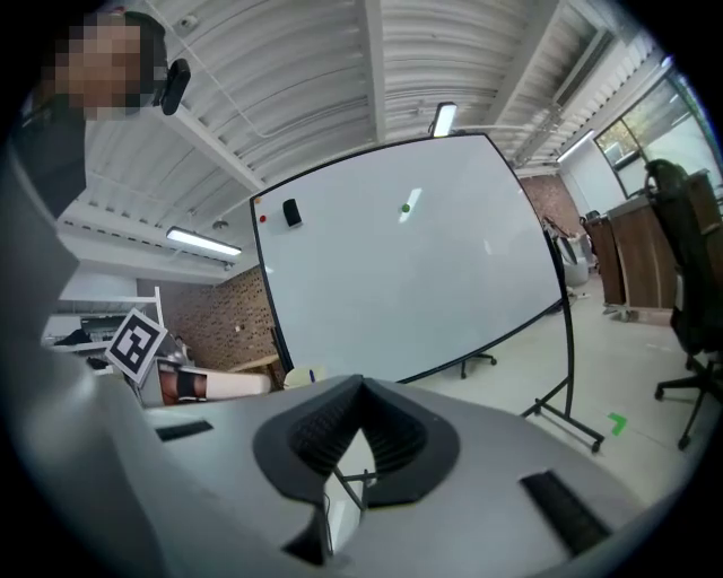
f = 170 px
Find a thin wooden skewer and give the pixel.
Thin wooden skewer not found
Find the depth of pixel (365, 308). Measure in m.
0.575
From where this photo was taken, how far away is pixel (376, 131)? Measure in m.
1.436
